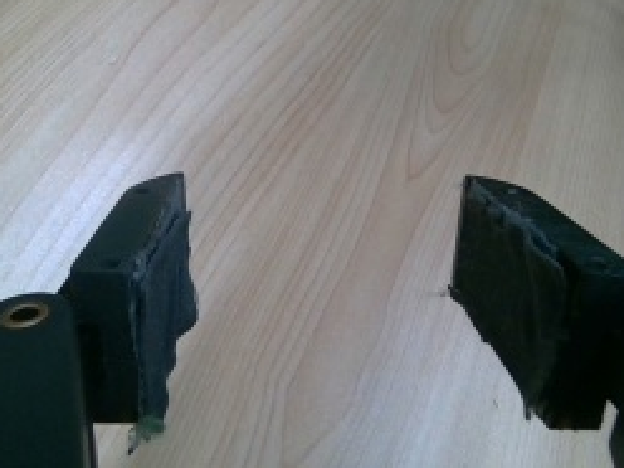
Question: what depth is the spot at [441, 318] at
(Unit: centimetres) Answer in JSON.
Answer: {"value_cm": 21.7}

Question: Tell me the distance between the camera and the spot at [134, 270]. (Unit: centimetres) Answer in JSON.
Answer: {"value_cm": 7.0}

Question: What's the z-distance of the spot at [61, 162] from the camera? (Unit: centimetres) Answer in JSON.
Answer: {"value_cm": 18.1}

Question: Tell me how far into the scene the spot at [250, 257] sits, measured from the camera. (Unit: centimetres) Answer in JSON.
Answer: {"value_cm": 19.5}

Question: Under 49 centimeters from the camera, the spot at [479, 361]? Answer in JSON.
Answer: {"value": true}

